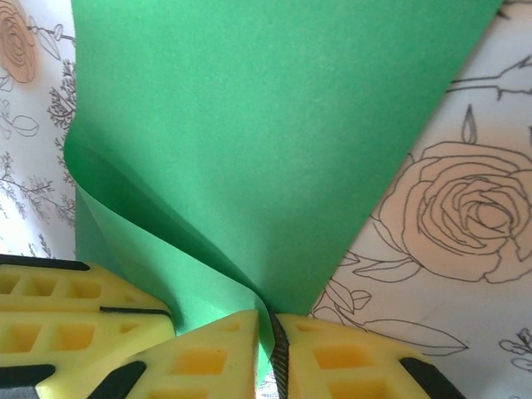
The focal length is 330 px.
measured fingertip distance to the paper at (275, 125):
57 mm
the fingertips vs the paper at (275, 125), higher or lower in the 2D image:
lower
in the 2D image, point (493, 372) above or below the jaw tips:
below
